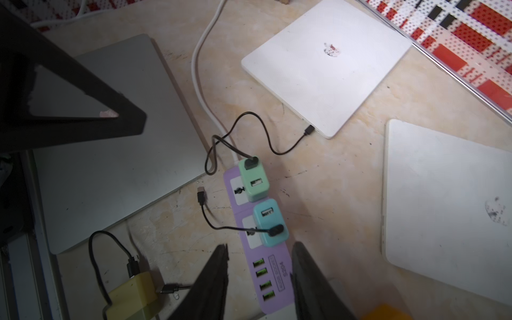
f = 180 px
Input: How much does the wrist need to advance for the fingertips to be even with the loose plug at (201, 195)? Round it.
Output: Something like 0.14 m.
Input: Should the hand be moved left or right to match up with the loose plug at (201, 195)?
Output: That's left.
